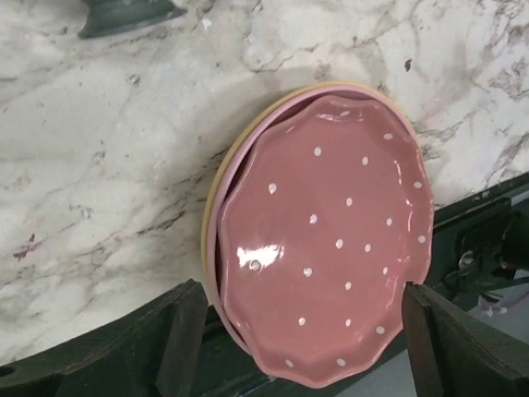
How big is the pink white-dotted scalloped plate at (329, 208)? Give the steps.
Physical size ≈ 19.0 cm
Opposite edges: (313, 386), (335, 96)
Size in pixels = √((335 - 313)² + (386 - 96)²) = 291 px
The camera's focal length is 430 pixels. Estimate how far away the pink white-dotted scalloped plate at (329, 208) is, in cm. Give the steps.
Distance = focal length · physical size / size in pixels = 430 · 19.0 / 291 = 28.1 cm
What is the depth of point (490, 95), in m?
0.426
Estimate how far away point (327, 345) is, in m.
0.312
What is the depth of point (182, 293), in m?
0.127
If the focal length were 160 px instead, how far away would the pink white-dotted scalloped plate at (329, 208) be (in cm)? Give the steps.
Distance = focal length · physical size / size in pixels = 160 · 19.0 / 291 = 10.4 cm
